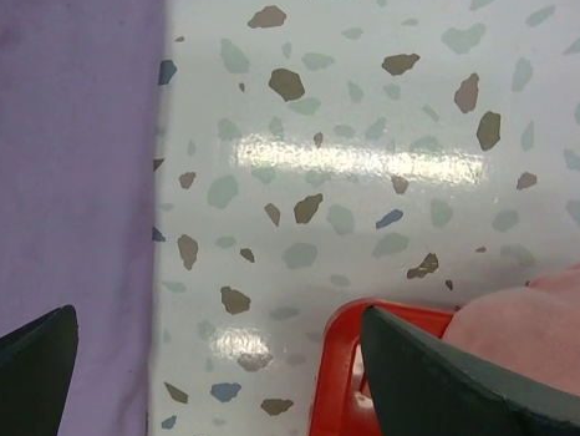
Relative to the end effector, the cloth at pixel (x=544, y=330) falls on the right.
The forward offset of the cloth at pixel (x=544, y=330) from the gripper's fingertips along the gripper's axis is 1.1 cm.
